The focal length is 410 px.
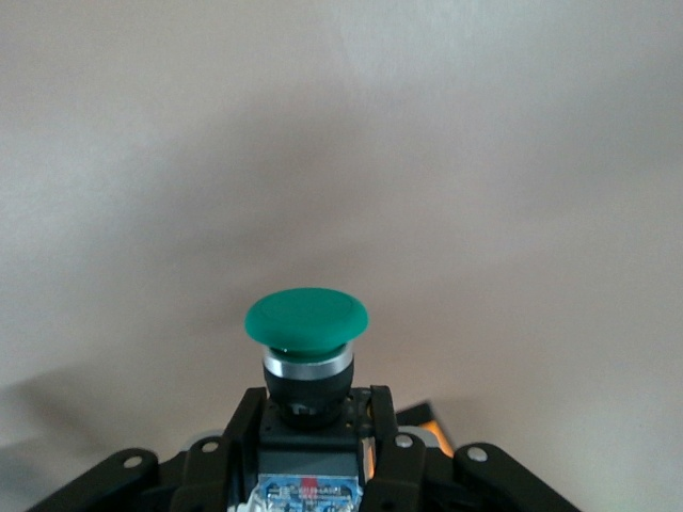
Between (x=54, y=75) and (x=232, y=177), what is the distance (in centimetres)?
15.1

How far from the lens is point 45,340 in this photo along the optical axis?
415 mm

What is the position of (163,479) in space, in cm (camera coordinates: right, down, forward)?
(-4.8, 5.9, 10.9)

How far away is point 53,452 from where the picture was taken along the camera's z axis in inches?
18.99

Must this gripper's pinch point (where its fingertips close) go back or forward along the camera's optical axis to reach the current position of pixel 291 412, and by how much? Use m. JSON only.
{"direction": "back", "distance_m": 0.037}

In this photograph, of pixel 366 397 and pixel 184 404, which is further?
pixel 184 404

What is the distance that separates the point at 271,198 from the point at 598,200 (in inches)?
10.65

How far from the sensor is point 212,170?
1.112ft

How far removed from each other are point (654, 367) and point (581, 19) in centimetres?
33.1

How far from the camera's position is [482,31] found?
0.291m

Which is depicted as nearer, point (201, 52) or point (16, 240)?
point (201, 52)

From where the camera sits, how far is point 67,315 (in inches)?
15.81

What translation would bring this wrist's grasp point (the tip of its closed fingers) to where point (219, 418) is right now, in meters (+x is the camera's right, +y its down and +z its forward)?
(-0.126, 0.117, 0.287)

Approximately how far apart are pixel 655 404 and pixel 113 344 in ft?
1.833

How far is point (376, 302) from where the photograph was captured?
38.5cm

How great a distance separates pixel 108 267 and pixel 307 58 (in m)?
0.258

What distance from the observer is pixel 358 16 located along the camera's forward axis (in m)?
0.290

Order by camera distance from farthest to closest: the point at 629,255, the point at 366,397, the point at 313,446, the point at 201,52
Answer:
the point at 629,255
the point at 201,52
the point at 366,397
the point at 313,446

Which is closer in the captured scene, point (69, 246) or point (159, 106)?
point (159, 106)

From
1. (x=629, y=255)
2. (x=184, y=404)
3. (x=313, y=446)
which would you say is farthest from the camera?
(x=184, y=404)

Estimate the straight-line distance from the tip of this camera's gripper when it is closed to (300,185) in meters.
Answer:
0.216

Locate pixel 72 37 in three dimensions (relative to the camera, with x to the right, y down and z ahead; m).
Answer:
(-0.201, -0.162, 0.302)

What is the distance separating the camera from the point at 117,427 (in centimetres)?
46.2

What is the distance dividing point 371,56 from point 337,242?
0.150m

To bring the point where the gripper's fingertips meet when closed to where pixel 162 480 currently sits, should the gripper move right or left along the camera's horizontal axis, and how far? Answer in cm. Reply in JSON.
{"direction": "left", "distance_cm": 3.7}

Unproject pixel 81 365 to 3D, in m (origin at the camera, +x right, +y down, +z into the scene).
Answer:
(-0.274, 0.112, 0.426)

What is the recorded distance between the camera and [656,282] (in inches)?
14.41
